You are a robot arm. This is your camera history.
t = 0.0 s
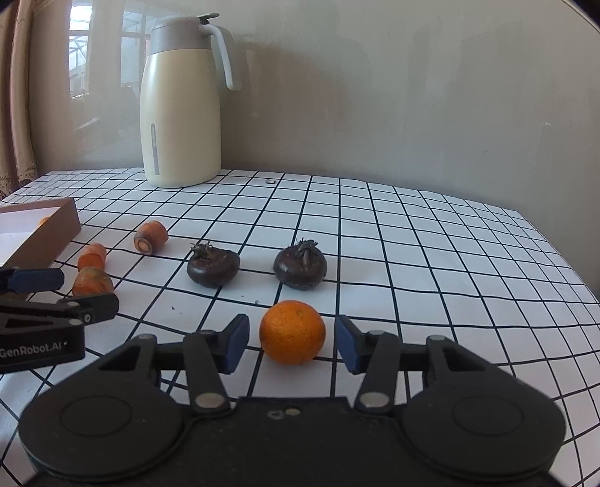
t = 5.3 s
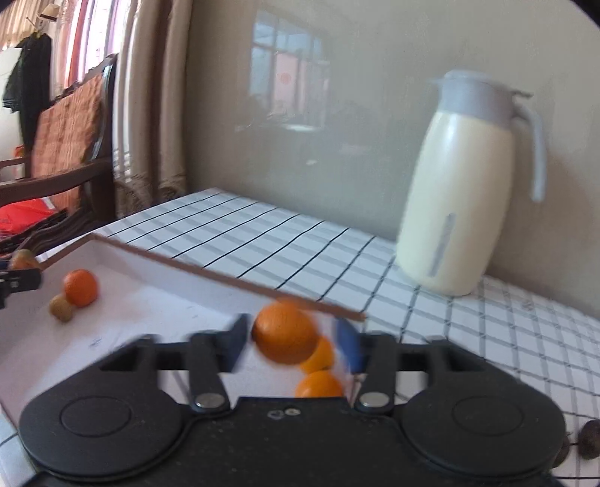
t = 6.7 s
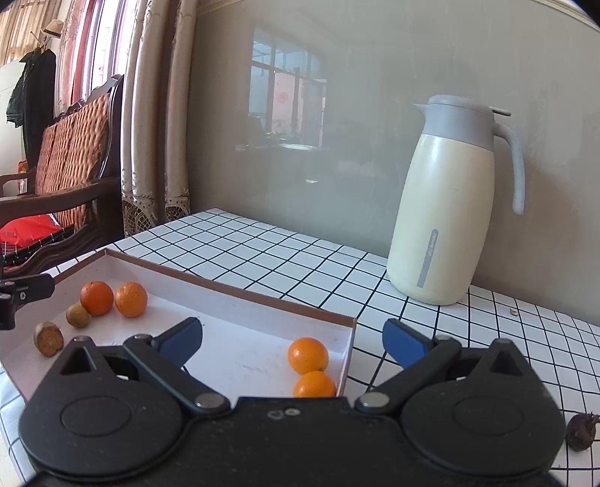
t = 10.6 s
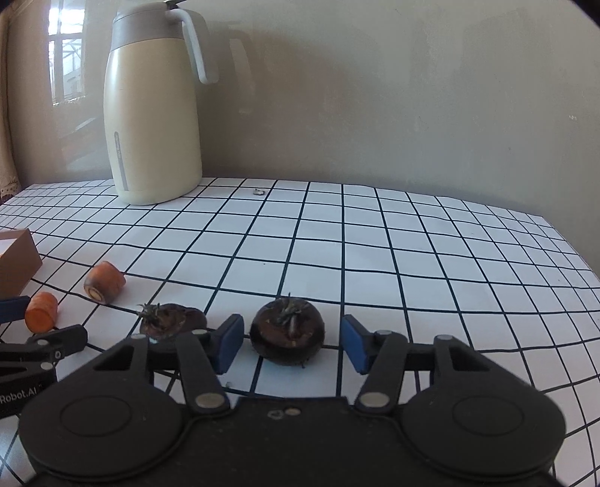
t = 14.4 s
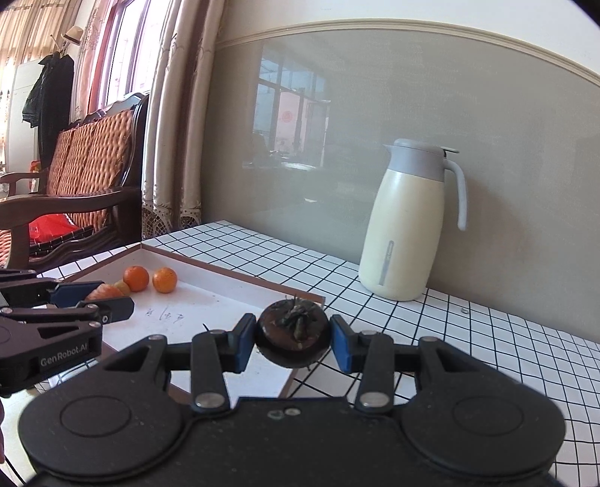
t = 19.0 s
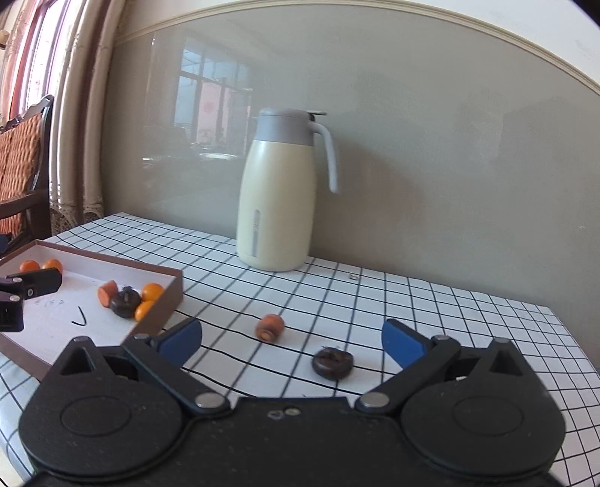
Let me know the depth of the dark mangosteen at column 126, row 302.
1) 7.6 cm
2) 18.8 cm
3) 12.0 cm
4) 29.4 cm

4)

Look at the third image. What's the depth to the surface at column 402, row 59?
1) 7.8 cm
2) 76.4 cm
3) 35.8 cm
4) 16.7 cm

3)

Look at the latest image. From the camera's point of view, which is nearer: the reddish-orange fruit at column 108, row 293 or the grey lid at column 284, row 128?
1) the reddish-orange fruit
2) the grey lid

1)

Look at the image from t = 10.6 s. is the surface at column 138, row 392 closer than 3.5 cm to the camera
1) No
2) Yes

1)

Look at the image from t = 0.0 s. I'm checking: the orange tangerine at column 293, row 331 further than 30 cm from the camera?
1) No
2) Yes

1)

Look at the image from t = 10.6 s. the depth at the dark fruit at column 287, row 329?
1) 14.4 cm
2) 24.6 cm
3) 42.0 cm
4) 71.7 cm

1)

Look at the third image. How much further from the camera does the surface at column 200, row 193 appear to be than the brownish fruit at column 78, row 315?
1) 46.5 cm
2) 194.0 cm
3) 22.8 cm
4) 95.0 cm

1)

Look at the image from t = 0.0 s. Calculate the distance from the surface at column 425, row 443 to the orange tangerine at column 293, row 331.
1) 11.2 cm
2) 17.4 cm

1)

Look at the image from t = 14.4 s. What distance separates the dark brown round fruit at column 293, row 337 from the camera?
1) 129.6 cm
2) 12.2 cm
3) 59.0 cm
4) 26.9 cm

2)

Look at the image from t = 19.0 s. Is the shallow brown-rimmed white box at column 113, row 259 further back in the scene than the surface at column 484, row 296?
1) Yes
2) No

2)

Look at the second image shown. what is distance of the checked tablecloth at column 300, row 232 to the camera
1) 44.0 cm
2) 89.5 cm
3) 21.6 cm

1)

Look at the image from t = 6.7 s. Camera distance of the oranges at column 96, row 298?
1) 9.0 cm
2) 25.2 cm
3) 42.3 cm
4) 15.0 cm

2)

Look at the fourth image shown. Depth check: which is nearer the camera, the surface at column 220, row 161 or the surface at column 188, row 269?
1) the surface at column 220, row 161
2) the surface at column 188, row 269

2)

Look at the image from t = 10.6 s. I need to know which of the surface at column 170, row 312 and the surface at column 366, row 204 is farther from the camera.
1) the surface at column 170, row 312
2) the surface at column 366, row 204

2)

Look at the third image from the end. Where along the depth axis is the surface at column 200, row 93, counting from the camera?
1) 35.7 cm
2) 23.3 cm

1)

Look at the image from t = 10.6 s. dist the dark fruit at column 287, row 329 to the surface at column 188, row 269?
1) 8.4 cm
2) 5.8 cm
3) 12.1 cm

3)

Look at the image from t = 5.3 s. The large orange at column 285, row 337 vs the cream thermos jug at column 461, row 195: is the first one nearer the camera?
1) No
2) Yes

2)

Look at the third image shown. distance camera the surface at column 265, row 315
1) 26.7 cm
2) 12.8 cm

1)

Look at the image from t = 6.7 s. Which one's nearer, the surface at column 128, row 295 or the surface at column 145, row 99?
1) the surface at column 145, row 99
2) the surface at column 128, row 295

2)

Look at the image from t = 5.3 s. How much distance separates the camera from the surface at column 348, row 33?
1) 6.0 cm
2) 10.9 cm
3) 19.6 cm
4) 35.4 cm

4)

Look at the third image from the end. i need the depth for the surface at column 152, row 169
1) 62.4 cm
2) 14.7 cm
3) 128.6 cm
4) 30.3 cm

4)

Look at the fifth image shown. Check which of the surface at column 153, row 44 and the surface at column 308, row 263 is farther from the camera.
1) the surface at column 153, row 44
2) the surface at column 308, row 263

1)

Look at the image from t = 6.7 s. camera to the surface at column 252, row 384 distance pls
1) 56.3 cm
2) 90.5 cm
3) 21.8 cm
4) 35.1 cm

3)

